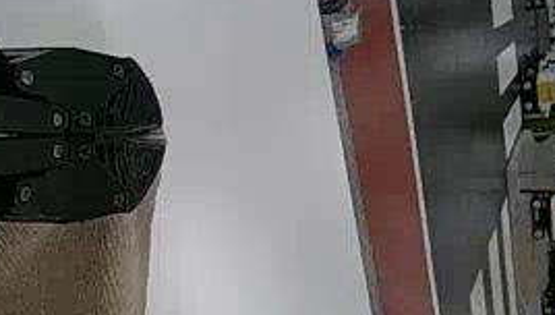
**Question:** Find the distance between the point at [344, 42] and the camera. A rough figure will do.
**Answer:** The depth is 80 inches.

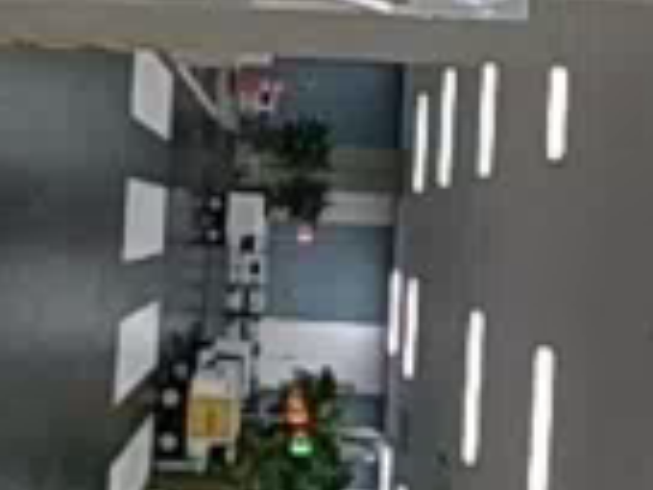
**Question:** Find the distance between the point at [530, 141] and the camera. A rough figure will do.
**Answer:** The depth is 291 inches.

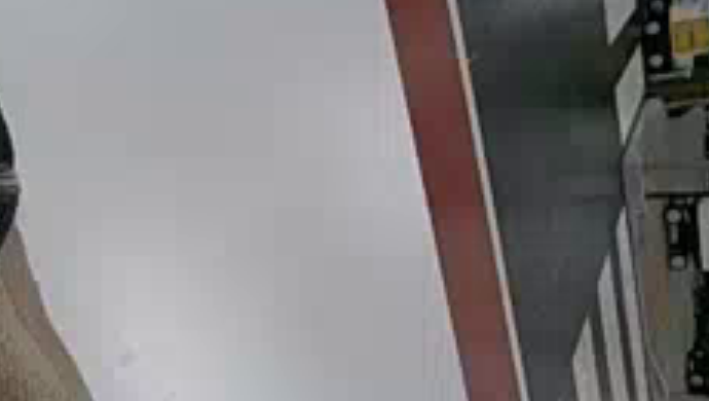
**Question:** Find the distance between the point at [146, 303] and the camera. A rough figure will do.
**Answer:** The depth is 10 inches.

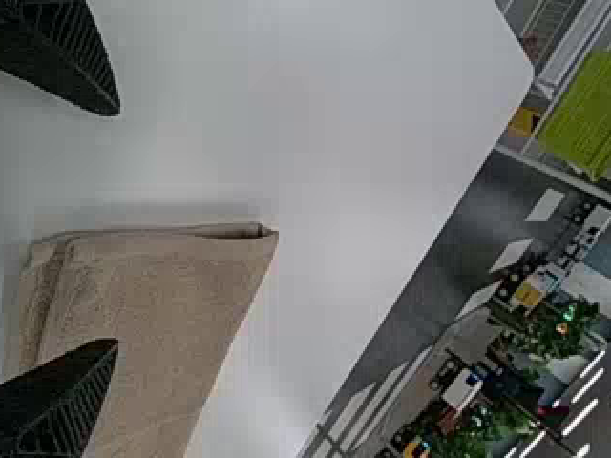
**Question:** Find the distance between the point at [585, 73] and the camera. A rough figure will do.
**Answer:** The depth is 49 inches.

